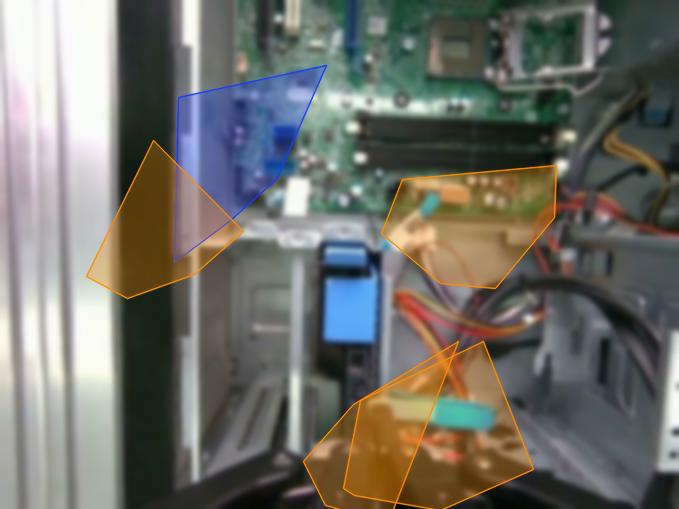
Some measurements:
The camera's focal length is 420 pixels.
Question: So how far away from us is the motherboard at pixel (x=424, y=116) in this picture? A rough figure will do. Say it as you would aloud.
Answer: Twelve inches.

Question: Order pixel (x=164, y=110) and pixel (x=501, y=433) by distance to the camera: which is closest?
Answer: Pixel (x=164, y=110).

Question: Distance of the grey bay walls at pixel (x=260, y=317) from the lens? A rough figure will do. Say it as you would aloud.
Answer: Thirteen inches.

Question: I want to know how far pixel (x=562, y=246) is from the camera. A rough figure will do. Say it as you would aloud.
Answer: Twelve inches.

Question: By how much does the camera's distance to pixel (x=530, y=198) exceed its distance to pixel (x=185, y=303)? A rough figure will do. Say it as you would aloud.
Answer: Six inches.

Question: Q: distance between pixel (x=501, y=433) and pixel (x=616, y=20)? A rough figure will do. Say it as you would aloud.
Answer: Eleven inches.

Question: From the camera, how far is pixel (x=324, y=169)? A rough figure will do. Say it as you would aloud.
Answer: Twelve inches.

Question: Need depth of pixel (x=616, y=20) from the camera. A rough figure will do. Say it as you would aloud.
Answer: Eleven inches.

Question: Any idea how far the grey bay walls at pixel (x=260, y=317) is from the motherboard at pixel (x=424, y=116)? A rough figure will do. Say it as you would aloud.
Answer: Eight inches.

